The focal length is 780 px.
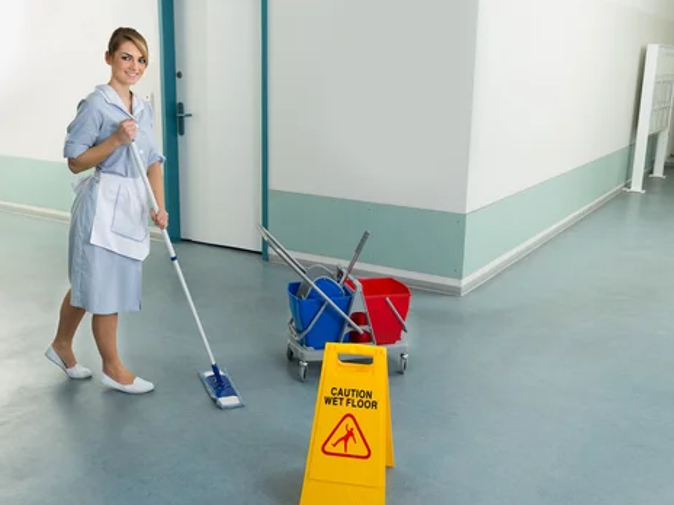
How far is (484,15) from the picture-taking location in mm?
4700

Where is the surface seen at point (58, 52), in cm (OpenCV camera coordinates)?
(-232, -166, 647)

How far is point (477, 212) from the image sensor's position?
16.6 ft

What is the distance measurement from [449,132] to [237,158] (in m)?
1.79

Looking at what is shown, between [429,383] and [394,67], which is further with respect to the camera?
[394,67]

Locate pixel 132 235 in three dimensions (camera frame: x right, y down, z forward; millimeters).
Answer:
(-855, -70, 3252)

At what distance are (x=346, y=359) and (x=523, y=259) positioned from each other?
2694mm

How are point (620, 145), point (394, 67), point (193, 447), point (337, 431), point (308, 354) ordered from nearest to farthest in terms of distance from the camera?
point (337, 431) → point (193, 447) → point (308, 354) → point (394, 67) → point (620, 145)

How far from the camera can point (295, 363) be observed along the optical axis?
3870 millimetres

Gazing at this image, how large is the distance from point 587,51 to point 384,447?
5.43 meters

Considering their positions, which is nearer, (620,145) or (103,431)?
(103,431)

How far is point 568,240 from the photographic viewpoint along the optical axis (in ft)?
21.7

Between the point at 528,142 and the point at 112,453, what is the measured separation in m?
3.98

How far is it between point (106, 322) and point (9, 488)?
85cm

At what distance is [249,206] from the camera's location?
592cm

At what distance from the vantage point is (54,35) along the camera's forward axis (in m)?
6.46

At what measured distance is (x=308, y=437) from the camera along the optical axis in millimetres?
3105

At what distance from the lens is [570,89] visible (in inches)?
259

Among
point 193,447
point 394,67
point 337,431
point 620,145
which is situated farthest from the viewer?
point 620,145

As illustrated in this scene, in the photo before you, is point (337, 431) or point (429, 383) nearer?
point (337, 431)

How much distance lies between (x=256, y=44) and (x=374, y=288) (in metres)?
2.44

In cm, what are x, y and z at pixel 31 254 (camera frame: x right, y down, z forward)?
(-229, 2, 581)

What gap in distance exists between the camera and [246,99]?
18.8ft
